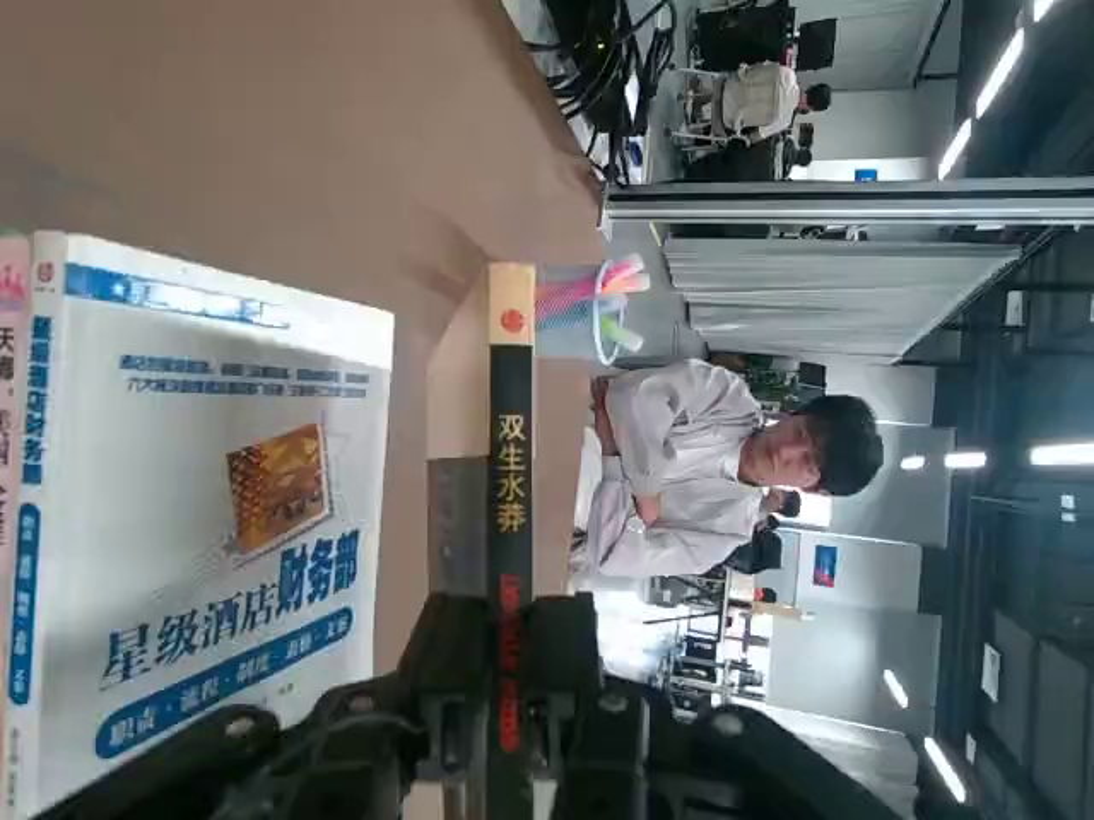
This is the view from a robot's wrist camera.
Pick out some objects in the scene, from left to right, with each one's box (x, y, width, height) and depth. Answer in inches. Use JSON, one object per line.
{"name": "white book", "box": [3, 232, 390, 586], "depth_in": 9.3}
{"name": "black cable bundle", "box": [525, 0, 152, 186], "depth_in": 27.0}
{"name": "pen holder", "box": [535, 261, 106, 106], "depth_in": 21.2}
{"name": "white curtain", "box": [665, 239, 354, 121], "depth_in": 210.6}
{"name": "white office chair", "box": [668, 68, 81, 84], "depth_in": 193.5}
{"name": "white curtain", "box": [793, 0, 144, 91], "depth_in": 210.8}
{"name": "black monitor", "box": [795, 19, 43, 53], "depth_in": 201.0}

